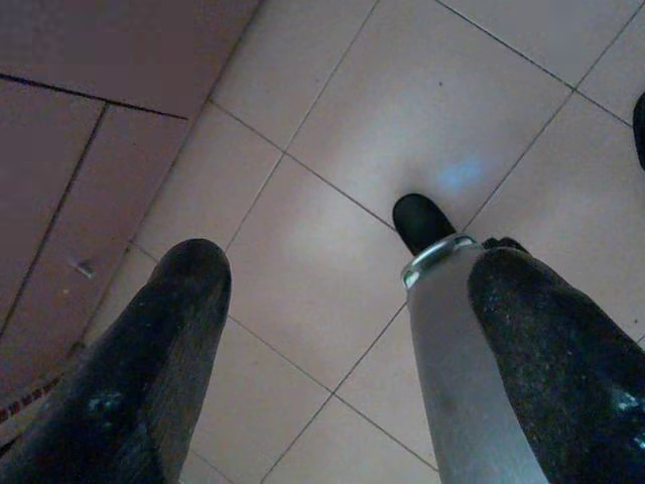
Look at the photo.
Along the viewing direction, how far away is pixel (253, 72)?
Somewhere near 62.1 centimetres.
Which is nearest the camera out of pixel (244, 190) and pixel (521, 140)?
Pixel (521, 140) sits closer.
what depth is pixel (435, 222) at
Looks like 60.1 centimetres.
